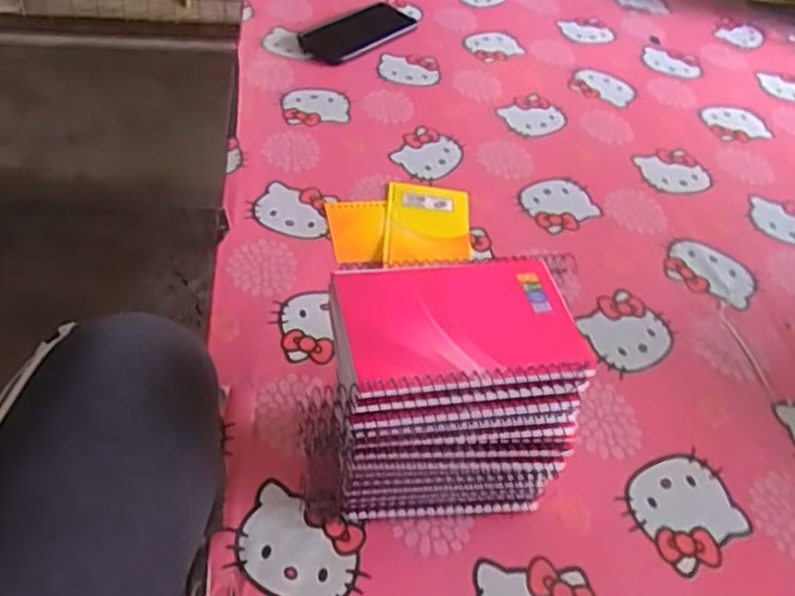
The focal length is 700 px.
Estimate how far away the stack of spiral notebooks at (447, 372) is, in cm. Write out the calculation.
Edges: (336, 364), (596, 364)
Actual size across the view ~ 16.5 cm
Size in the image = 596 - 336 = 260 px
Distance from the camera = focal length * actual size / size in the image = 700 * 16.5 / 260 = 44.4 cm
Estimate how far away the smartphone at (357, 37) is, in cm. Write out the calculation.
Edges: (304, 54), (406, 14)
Actual size across the view ~ 14.5 cm
Size in the image = sqrt((406 - 304)**2 + (54 - 14)**2) = 110 px
Distance from the camera = focal length * actual size / size in the image = 700 * 14.5 / 110 = 92.3 cm
